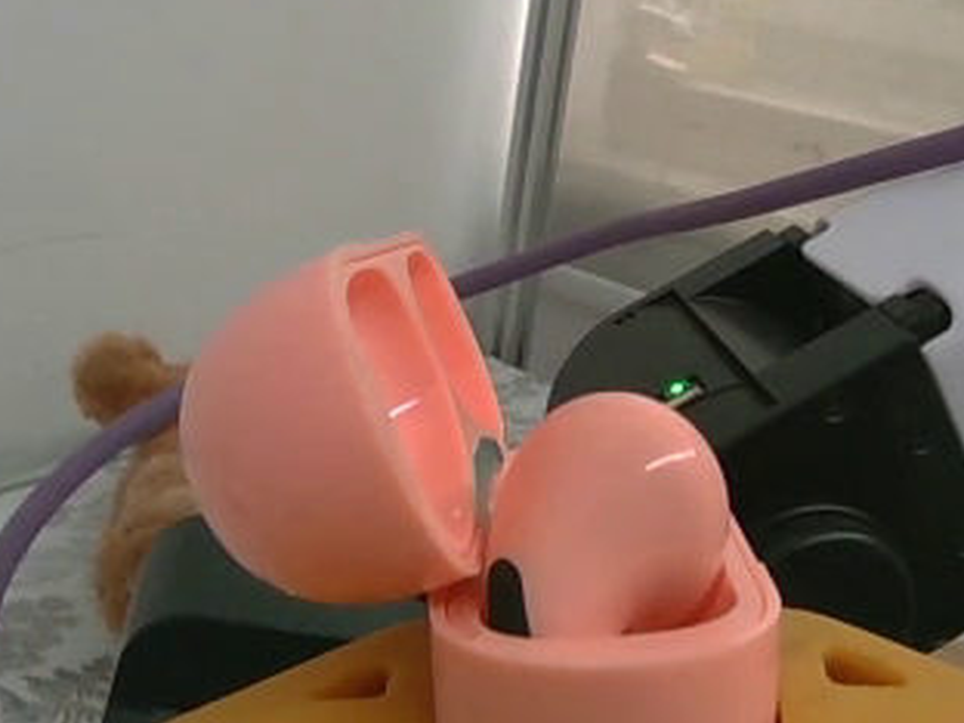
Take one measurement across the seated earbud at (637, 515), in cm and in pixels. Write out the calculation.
Real span ≈ 1.4 cm
Opposite edges: (489, 515), (727, 515)
Span in the image = 727 − 489 = 238 px
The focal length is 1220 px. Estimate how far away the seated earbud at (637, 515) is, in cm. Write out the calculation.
Depth = focal length × real span / span in the image = 1220 × 1.4 / 238 = 7.2 cm
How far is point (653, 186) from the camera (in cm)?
102.2
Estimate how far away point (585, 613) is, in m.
0.068
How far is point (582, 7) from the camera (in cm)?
102.9
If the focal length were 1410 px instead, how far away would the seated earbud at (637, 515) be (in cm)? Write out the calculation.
Depth = focal length × real span / span in the image = 1410 × 1.4 / 238 = 8.3 cm
